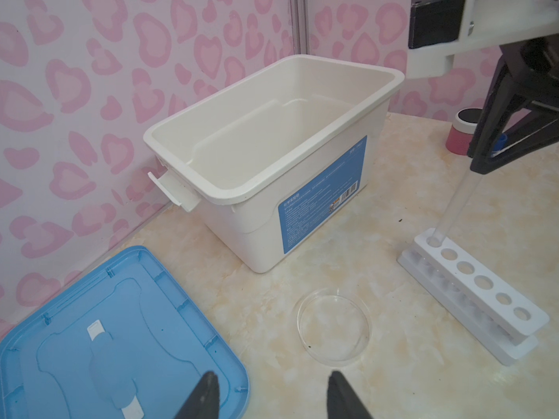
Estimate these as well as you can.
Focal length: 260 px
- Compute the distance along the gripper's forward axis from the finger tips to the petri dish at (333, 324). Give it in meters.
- 0.191 m
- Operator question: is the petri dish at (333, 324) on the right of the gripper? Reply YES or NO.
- YES
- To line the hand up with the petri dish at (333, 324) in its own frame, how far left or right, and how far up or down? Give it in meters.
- 0.085 m right, then 0.161 m down
